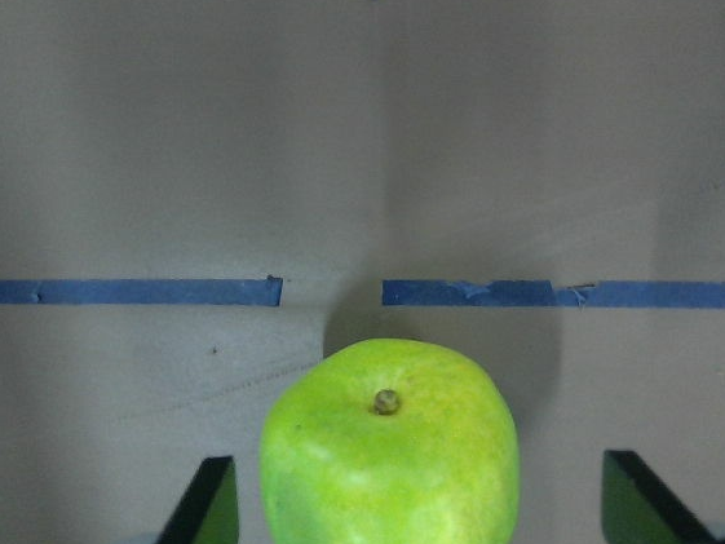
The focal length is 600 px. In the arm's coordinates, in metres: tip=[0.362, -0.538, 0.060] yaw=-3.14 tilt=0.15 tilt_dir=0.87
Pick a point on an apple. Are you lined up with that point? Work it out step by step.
Apple: at (389, 451)
Going straight down, the gripper lands at: (415, 466)
Offset right in the picture ≈ -0.007 m
Offset up in the picture ≈ 0.005 m
Picture right, in the arm's axes = (cos(yaw), sin(yaw)) = (cos(-3.14), sin(-3.14)) = (-1.000, -0.002)
Picture up, in the arm's axes = (-sin(yaw), cos(yaw)) = (0.002, -1.000)
Move = offset right · picture right + offset up · picture up = -0.007 · (-1.000, -0.002) + 0.005 · (0.002, -1.000) = (0.007, -0.005) m
New position = tip + move = (0.362, -0.538) + (0.007, -0.005) = (0.369, -0.543) m
Length of the move = √(0.007² + (-0.005)²) = 0.009 m
Lined up (within 0.02 m)? 0.009 < 0.02, so yes
